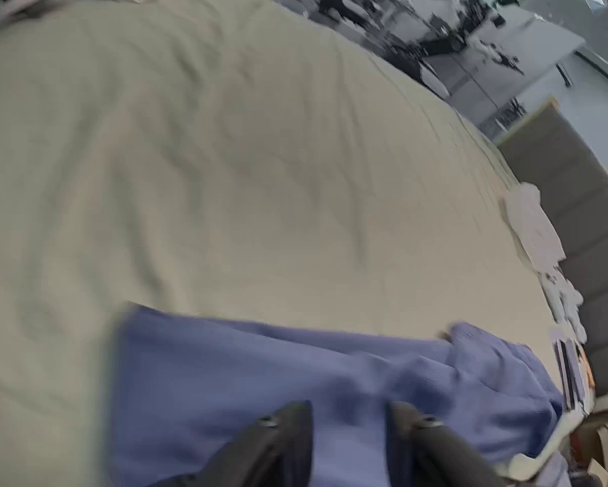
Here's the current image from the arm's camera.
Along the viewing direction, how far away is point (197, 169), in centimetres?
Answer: 23.4
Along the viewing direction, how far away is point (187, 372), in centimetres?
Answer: 12.9
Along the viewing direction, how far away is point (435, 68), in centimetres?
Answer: 339.8
